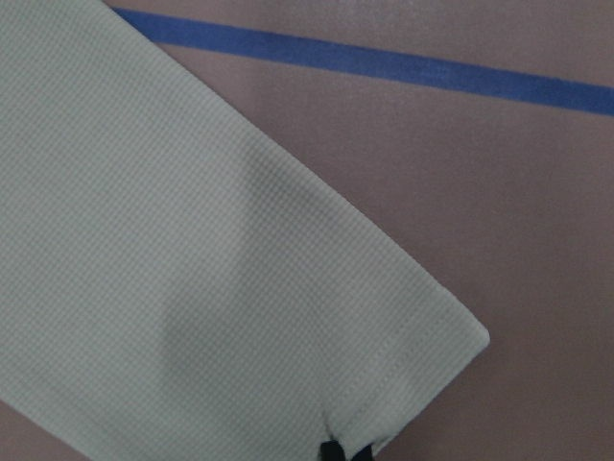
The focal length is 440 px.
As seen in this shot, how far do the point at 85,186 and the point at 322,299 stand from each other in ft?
0.312

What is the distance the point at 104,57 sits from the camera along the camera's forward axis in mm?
161

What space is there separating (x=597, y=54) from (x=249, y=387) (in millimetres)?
173

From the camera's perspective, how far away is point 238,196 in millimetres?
160

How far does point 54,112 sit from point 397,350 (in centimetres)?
15.1

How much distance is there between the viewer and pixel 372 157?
16.0cm

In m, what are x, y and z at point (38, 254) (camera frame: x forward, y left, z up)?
(0.161, 0.098, -0.009)

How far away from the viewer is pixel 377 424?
0.511ft

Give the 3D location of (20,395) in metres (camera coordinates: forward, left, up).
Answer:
(0.160, 0.104, -0.060)

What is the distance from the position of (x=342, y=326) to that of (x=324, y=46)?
0.101 m

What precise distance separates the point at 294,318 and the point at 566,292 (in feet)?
0.321

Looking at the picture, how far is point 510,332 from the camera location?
15.8cm

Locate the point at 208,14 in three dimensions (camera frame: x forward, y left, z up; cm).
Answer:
(16.2, 3.6, 7.8)

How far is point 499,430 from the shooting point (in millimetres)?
158

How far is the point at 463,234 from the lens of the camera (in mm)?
159

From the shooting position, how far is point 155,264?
16.0 centimetres

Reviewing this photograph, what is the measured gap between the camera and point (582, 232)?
0.158 meters
